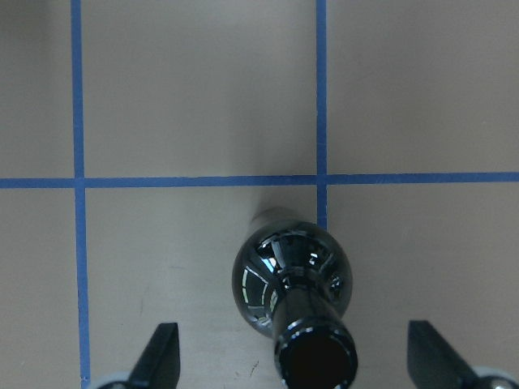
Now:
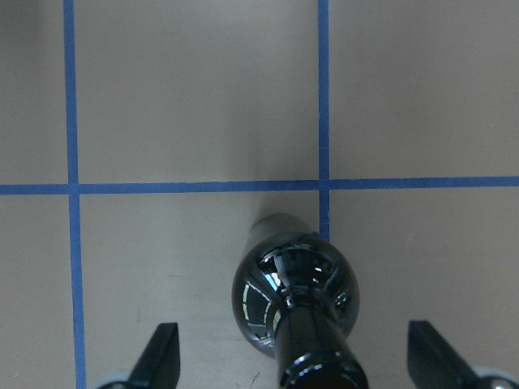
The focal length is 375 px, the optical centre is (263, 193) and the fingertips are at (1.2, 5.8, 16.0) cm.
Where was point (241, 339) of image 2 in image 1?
[241, 328]
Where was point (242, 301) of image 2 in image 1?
[241, 285]
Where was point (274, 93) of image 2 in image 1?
[274, 91]
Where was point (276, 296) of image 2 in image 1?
[272, 277]
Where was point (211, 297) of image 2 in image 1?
[212, 287]
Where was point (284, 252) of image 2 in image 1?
[281, 238]
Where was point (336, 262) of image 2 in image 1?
[331, 248]
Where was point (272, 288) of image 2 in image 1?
[269, 271]
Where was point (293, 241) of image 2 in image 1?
[290, 227]
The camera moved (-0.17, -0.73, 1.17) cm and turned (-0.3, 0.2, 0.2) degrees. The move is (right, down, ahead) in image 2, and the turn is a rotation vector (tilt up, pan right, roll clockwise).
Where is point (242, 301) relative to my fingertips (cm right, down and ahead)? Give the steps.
Same point in image 1: (241, 285)
Lens distortion: small
Without the rotation = (241, 285) rotated by (0.3, -0.2, -0.2) degrees = (240, 283)
Parallax in y = 283 - 301 = -18 px
Pixels from centre = 283 - 193 = 90 px
Depth = (focal length * move down - pixels from centre * move ahead) / parallax = (375 * (-0.73) - 90 * 1.17) / (-18) = (-273.75 - 105.3) / (-18) = -379.05 / (-18) = 21.1 cm
Right of the camera = (x - centre x) * depth / focal length = (242 - 263) * 21.1 / 375 = -1.2 cm
Down from the camera = (y - centre y) * depth / focal length = (301 - 193) * 21.1 / 375 = 6.1 cm
Offset = (right, down, depth) - fingertips = (-1.2, 6.1, 21.1) - (1.2, 5.8, 16.0) = (-2.4, 0.3, 5.1) cm
Between the fingers? no
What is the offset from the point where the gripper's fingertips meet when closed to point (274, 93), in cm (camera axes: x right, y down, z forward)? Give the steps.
Same point in image 1: (274, 91)
Lens distortion: small
Without the rotation = (274, 91) rotated by (0.3, -0.2, -0.2) degrees = (272, 89)
Parallax in y = 89 - 93 = -4 px, too small to triangulate
Depth by eye: about 35.6 cm
Right of the camera = (x - centre x) * depth / focal length = (274 - 263) * 35.6 / 375 = 1.0 cm
Down from the camera = (y - centre y) * depth / focal length = (93 - 193) * 35.6 / 375 = -9.5 cm
Offset = (right, down, depth) - fingertips = (1.0, -9.5, 35.6) - (1.2, 5.8, 16.0) = (-0.2, -15.3, 19.6) cm
Between the fingers? no
